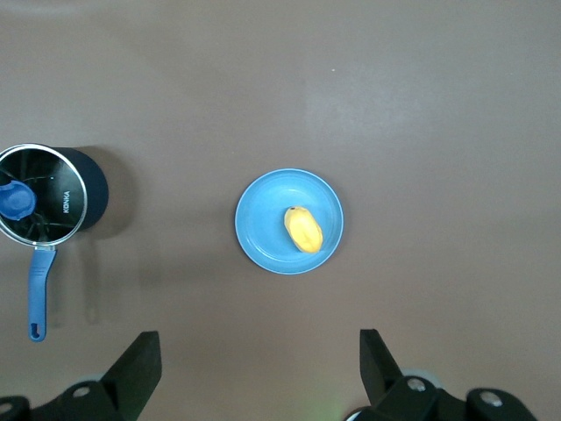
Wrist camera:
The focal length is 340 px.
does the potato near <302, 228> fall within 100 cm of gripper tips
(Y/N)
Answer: Y.
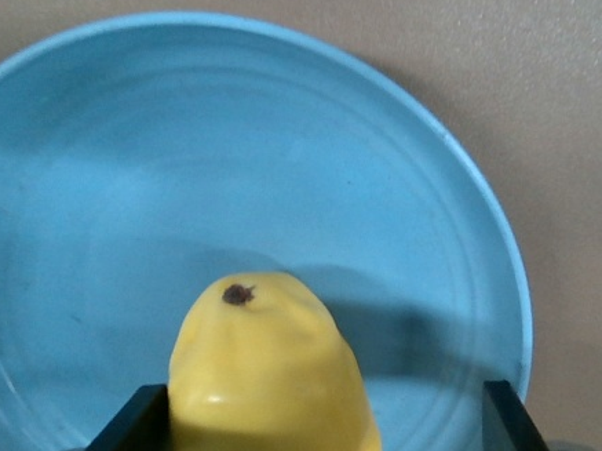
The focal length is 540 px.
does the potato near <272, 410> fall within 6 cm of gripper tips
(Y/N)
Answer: Y.
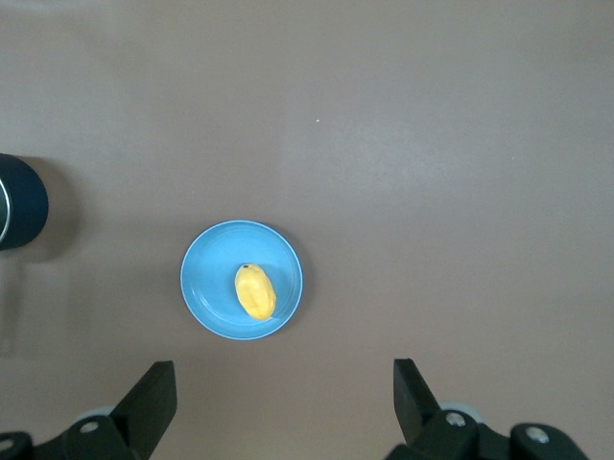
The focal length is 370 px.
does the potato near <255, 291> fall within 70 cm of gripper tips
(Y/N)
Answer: Y.
